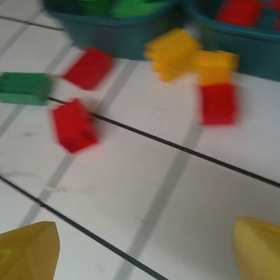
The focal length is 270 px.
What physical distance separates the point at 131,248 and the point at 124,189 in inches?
1.91

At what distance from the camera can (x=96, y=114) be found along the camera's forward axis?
10.80 inches

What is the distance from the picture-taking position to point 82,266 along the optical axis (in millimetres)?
206

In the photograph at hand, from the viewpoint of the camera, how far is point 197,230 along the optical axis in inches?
7.87

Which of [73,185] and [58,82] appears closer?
[73,185]

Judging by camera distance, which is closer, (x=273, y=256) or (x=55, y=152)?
(x=273, y=256)

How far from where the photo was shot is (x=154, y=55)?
0.254 meters

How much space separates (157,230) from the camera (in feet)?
0.677

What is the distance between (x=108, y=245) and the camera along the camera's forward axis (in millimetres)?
210

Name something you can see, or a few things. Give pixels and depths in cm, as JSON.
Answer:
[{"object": "red lego", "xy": [74, 126], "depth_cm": 23.4}]

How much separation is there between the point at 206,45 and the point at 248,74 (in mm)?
49

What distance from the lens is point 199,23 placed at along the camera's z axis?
0.713 ft

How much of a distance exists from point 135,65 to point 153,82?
3.4cm

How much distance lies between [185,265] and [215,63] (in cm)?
16.1

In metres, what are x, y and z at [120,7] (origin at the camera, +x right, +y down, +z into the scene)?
(-0.023, -0.162, 0.319)

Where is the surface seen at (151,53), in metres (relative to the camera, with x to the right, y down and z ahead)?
(0.011, -0.085, 0.257)

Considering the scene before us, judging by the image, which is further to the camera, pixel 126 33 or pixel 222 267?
pixel 126 33

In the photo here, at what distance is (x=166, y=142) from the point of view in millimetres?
241
